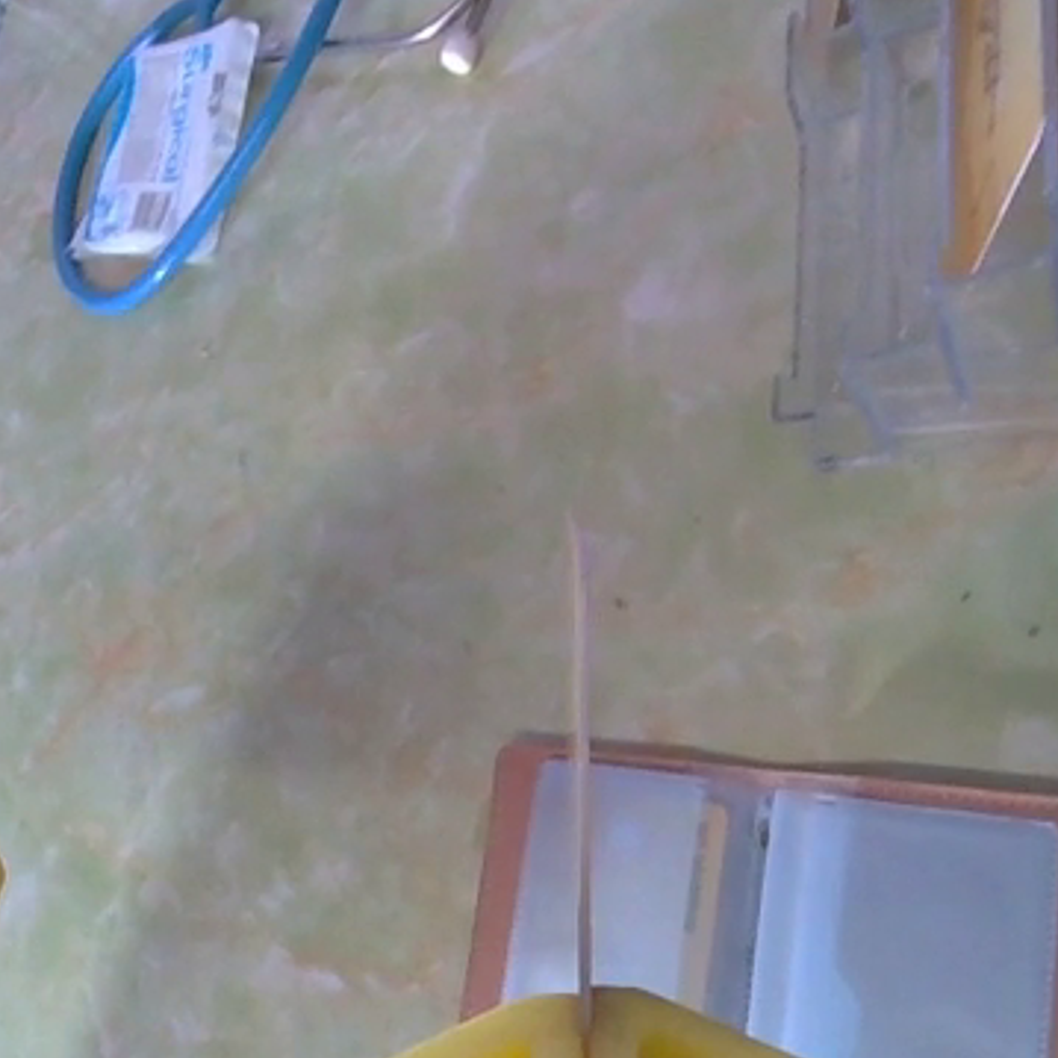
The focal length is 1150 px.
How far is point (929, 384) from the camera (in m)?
0.273
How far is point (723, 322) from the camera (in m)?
0.312
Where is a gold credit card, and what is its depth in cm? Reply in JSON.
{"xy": [997, 25], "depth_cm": 20.1}
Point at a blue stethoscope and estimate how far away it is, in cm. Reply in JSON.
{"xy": [452, 30], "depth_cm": 39.7}
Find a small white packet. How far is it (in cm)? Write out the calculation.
Pixel: (178, 134)
Opposite edges: (133, 255), (212, 26)
Size in the image = √((212 − 133)² + (255 − 26)²) = 242 px
True size ≈ 9.9 cm
Distance from the camera = focal length × true size / size in the image = 1150 × 9.9 / 242 = 47.0 cm
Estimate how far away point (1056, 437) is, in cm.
25.2
